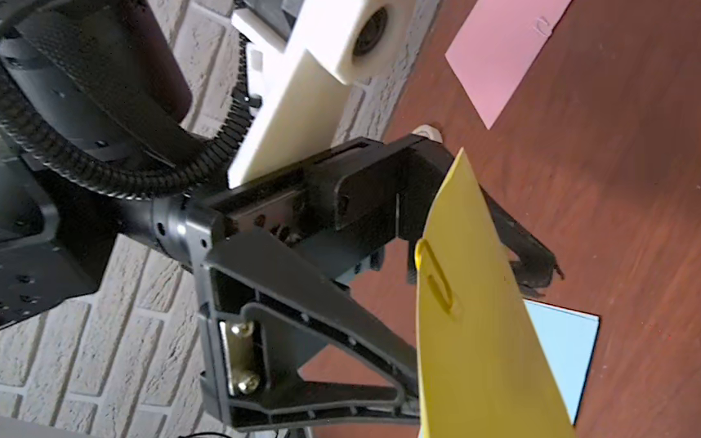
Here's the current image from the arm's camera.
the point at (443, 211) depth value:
5 in
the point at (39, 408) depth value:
32 in
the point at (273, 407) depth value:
8 in
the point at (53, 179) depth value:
11 in
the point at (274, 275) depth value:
8 in
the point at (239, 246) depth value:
8 in
